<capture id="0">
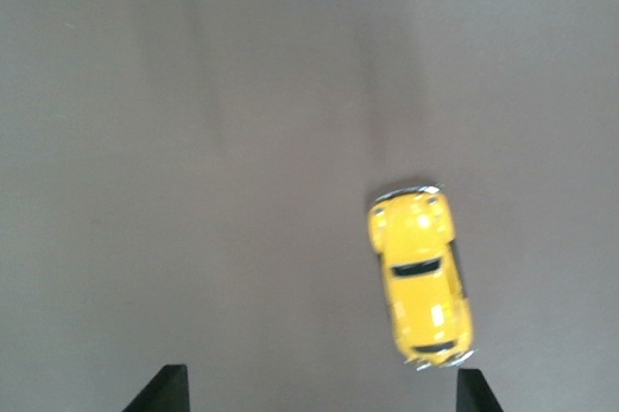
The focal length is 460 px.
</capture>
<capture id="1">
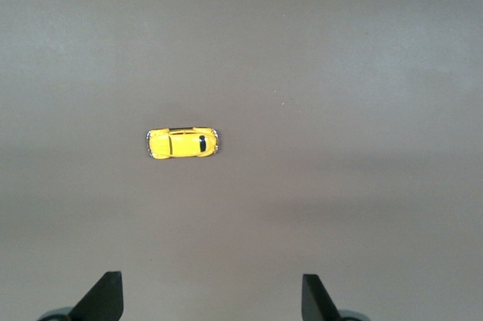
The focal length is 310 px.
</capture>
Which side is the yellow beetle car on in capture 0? right
